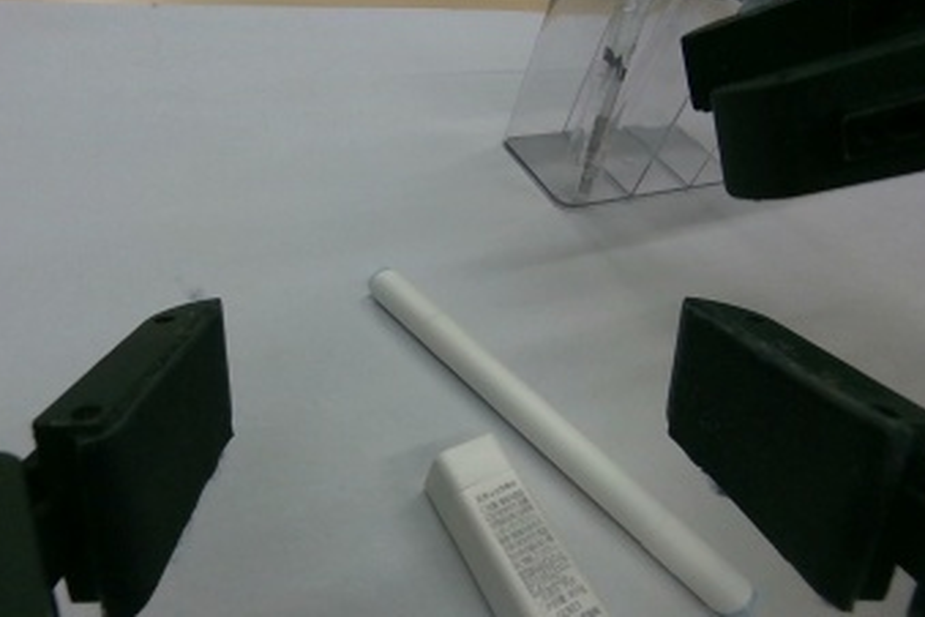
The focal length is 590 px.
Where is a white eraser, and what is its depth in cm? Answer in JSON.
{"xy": [533, 585], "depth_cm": 13.4}
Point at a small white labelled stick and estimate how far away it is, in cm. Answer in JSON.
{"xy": [716, 582], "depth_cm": 15.8}
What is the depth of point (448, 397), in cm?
19.1
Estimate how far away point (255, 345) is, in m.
0.191
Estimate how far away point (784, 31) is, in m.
0.165
